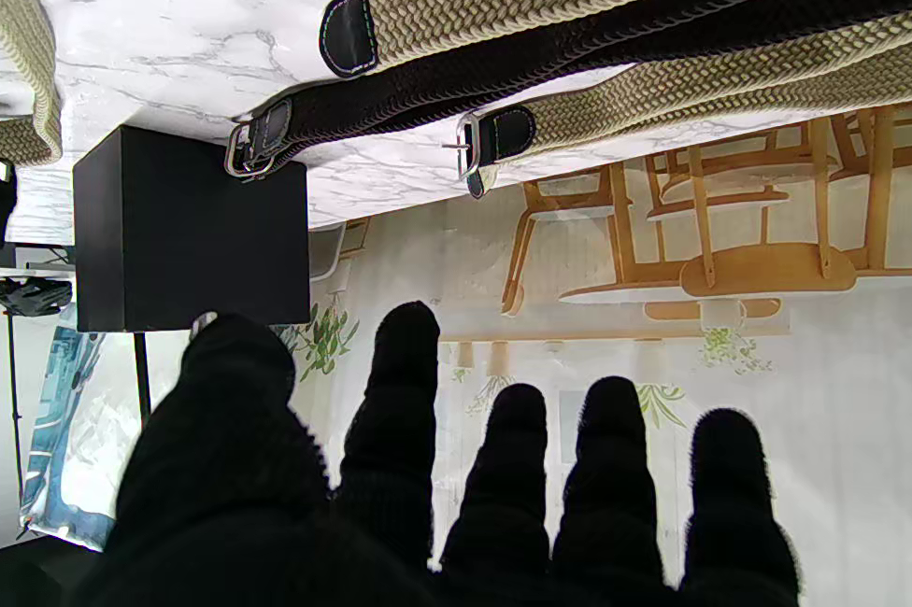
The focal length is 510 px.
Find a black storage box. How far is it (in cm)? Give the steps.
Location: (189, 234)
Edges: (188, 139), (193, 318)
Apparent size = √((193 − 188)² + (318 − 139)²) = 179 px
Actual size ≈ 13.5 cm
Depth = focal length × actual size ÷ apparent size = 510 × 13.5 ÷ 179 = 38.5 cm
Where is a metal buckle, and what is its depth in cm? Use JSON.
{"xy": [235, 136], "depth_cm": 36.2}
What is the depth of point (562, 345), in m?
0.683
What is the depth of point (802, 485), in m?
0.541
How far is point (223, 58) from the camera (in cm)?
27.0
